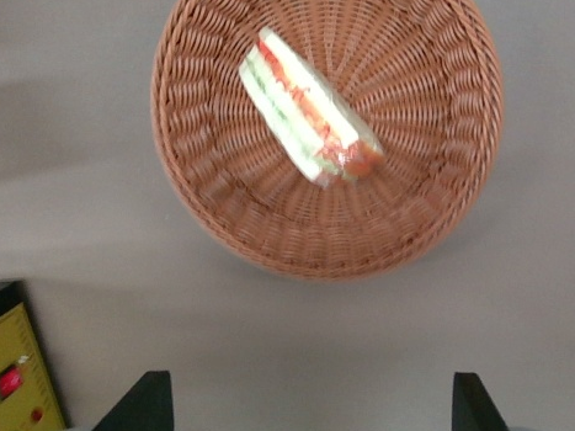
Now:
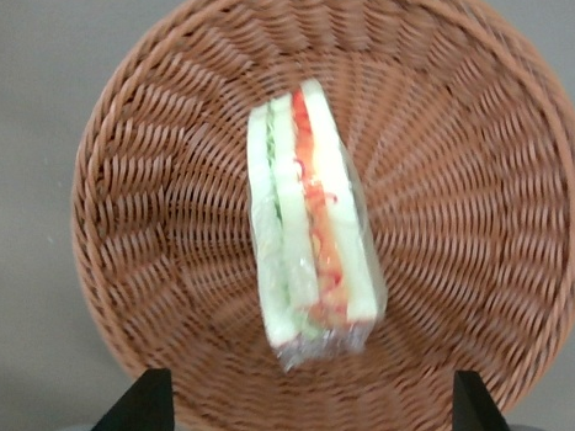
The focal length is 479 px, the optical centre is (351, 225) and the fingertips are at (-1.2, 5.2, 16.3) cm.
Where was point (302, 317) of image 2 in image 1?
[320, 159]
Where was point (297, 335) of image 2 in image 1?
[321, 171]
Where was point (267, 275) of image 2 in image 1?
[291, 147]
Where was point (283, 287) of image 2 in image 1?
[302, 149]
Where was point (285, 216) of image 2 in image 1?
[286, 114]
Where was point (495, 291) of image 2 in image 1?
[446, 141]
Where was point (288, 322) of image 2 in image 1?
[313, 164]
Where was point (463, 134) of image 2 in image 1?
[406, 31]
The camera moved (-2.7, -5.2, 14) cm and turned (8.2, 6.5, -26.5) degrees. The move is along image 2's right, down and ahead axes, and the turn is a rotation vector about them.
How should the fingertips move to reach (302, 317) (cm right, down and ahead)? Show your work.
In image 1: (320, 159)
Lens distortion: small
With the camera's turn undone = (320, 159) rotated by (-8.2, -6.5, 26.5) degrees = (285, 206)
Shift in y = 206 - 317 = -111 px
Pixels from centre = 206 - 225 = -19 px
Depth = (focal length * move down - pixels from centre * move ahead) / shift = (479 * (-5.2) - (-19) * 14) / (-111) = (-2490.8 - (-266)) / (-111) = -2224.8 / (-111) = 20.0 cm
Right of the camera = (x - centre x) * depth / focal length = (302 - 351) * 20.0 / 479 = -2.0 cm
Down from the camera = (y - centre y) * depth / focal length = (317 - 225) * 20.0 / 479 = 3.8 cm
Offset = (right, down, depth) - fingertips = (-2.0, 3.8, 20.0) - (-1.2, 5.2, 16.3) = (-0.8, -1.4, 3.7) cm
Between the fingers? no
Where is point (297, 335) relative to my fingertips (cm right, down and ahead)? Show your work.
In image 1: (321, 171)
Lens distortion: small
With the camera's turn undone = (321, 171) rotated by (-8.2, -6.5, 26.5) degrees = (280, 217)
Shift in y = 217 - 335 = -118 px
Pixels from centre = 217 - 225 = -8 px
Depth = (focal length * move down - pixels from centre * move ahead) / shift = (479 * (-5.2) - (-8) * 14) / (-118) = (-2490.8 - (-112)) / (-118) = -2378.8 / (-118) = 20.2 cm
Right of the camera = (x - centre x) * depth / focal length = (297 - 351) * 20.2 / 479 = -2.3 cm
Down from the camera = (y - centre y) * depth / focal length = (335 - 225) * 20.2 / 479 = 4.6 cm
Offset = (right, down, depth) - fingertips = (-2.3, 4.6, 20.2) - (-1.2, 5.2, 16.3) = (-1.1, -0.6, 3.9) cm
Between the fingers? no
